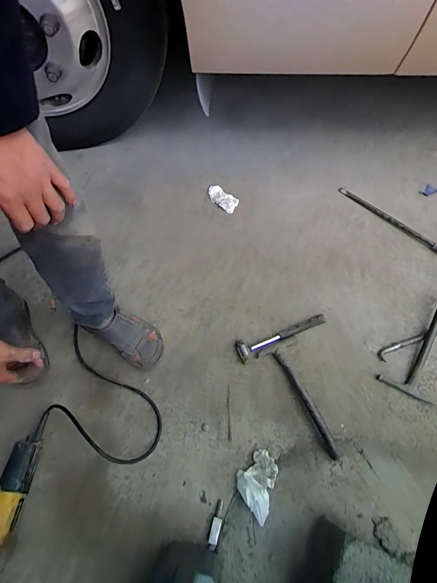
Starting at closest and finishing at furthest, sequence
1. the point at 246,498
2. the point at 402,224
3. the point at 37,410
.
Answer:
the point at 246,498 < the point at 37,410 < the point at 402,224

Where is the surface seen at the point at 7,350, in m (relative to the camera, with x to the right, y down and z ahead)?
(-0.313, 0.087, 0.504)

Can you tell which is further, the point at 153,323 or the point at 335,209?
the point at 335,209

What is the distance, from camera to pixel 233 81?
126.7cm

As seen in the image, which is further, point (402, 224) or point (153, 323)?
point (402, 224)

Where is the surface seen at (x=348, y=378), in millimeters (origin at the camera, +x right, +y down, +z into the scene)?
(312, 207, 817)

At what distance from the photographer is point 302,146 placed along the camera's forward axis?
1156mm

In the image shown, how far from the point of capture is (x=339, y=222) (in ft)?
3.337

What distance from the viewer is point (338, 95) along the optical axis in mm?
1251

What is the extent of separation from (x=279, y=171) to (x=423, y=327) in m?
0.638

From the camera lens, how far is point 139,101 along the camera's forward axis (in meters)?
0.985

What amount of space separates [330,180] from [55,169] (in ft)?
2.964

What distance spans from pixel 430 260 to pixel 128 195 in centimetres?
91.2

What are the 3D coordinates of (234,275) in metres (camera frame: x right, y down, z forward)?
(0.043, -0.043, 0.951)

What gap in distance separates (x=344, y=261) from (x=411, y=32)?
0.526 meters

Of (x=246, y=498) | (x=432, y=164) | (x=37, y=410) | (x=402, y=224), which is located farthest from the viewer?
(x=432, y=164)

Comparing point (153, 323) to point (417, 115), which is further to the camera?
point (417, 115)

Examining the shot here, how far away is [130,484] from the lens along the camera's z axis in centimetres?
74.6

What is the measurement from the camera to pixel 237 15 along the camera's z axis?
0.727m

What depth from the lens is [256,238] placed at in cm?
97.7

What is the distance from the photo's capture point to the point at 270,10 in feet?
2.349

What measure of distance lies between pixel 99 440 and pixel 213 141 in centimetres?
96.9

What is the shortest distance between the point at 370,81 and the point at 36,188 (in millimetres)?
1384
